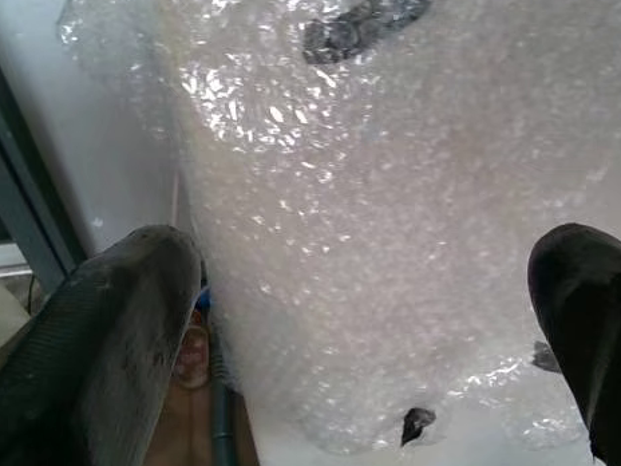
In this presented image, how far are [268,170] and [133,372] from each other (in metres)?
0.19

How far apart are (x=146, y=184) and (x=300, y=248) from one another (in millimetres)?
701

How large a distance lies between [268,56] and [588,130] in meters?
0.15

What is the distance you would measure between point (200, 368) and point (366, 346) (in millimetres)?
699

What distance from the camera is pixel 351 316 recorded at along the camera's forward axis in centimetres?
30.0

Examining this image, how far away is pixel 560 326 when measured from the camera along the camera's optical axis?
0.293ft

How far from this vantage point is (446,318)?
1.001 feet

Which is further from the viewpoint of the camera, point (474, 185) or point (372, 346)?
point (372, 346)

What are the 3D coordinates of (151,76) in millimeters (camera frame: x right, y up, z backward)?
(-74, 73, -257)

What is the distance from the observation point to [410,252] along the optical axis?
0.919 feet

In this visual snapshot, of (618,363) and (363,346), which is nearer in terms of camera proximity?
(618,363)

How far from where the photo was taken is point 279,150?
0.818ft

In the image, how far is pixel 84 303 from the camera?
0.230 feet

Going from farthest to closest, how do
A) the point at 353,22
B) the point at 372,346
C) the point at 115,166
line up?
the point at 115,166 > the point at 372,346 > the point at 353,22

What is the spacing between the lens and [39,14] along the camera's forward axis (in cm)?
73.0

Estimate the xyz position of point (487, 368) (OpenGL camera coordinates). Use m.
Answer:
(0.107, -0.082, -0.328)

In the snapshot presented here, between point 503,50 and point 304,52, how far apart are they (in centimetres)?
8.4

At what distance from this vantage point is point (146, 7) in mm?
225

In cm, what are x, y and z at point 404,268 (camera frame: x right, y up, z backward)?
(4.9, -1.8, -28.5)

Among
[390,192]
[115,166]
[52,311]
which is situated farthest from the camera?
[115,166]

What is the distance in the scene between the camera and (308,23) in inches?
8.55

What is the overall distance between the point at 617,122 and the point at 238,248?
7.76 inches

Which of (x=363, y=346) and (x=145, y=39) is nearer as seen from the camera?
(x=145, y=39)
